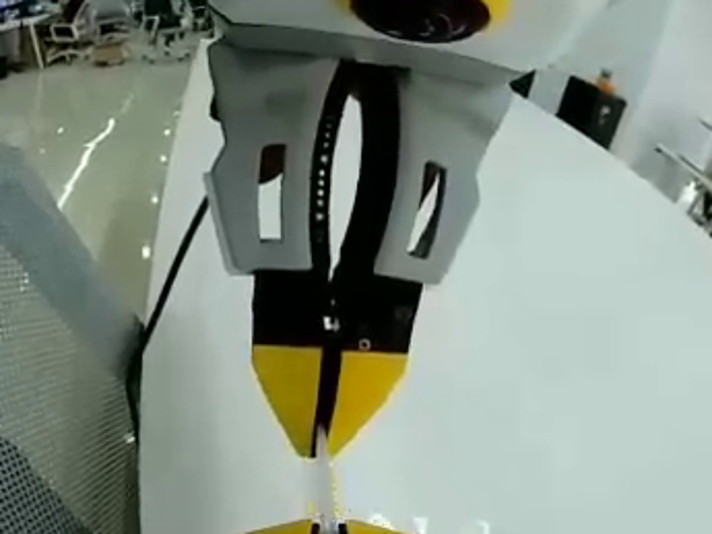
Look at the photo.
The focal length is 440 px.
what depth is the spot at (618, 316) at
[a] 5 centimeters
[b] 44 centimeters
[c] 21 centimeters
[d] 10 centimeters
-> [b] 44 centimeters
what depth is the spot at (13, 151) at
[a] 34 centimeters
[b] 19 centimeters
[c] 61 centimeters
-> [b] 19 centimeters
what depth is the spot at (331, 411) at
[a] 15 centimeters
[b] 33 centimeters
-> [a] 15 centimeters
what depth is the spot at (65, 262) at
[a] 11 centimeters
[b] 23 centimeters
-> [b] 23 centimeters
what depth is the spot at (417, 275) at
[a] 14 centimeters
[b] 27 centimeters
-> [a] 14 centimeters
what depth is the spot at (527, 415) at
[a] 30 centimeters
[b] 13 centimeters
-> [a] 30 centimeters
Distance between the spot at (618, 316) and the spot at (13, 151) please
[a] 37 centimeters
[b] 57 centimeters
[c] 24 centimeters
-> [b] 57 centimeters
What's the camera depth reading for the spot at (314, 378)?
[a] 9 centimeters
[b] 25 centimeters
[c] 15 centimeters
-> [c] 15 centimeters
